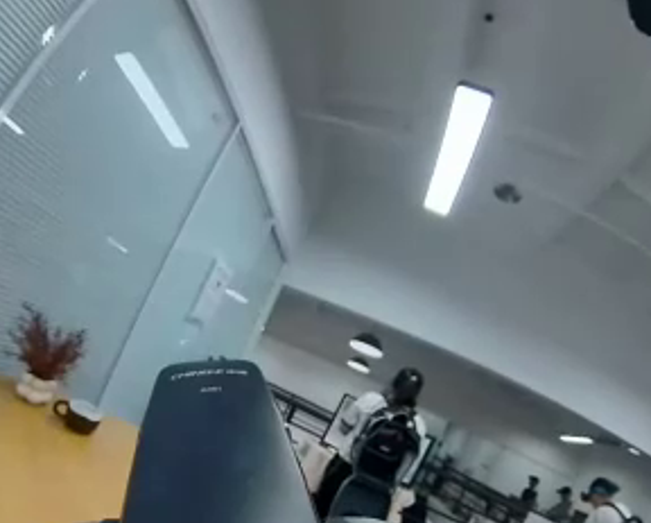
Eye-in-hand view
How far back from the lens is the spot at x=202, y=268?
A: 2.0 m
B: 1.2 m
A: 2.0 m
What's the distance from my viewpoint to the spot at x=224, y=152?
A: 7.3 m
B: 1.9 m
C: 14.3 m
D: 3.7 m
B: 1.9 m
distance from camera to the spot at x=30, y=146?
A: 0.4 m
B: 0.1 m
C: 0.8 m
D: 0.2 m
C: 0.8 m
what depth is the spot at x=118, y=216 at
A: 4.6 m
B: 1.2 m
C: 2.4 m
B: 1.2 m
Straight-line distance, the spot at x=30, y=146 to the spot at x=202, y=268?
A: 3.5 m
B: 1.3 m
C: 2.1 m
B: 1.3 m
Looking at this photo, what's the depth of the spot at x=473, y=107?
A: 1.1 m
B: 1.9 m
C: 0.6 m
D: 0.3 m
B: 1.9 m
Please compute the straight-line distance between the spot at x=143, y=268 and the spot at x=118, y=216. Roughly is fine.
0.3 m
